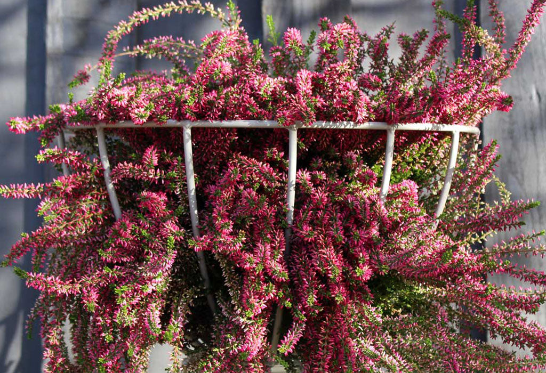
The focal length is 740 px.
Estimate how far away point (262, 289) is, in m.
0.59
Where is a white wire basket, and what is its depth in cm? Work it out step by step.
Pixel: (291, 166)
Opposite edges: (65, 172), (478, 134)
Span in the image = √((478 - 65)² + (172 - 134)²) = 415 px
Physical span ≈ 35.1 cm
Distance from the camera = focal length · physical span / span in the image = 740 · 35.1 / 415 = 62.6 cm
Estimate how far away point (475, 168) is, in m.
0.67
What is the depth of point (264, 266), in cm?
59.0
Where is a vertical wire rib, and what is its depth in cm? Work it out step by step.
Pixel: (289, 222)
Opposite edges: (274, 353), (294, 127)
Span in the image = √((294 - 274)² + (353 - 127)²) = 227 px
Physical span ≈ 18.9 cm
Distance from the camera = focal length · physical span / span in the image = 740 · 18.9 / 227 = 61.6 cm
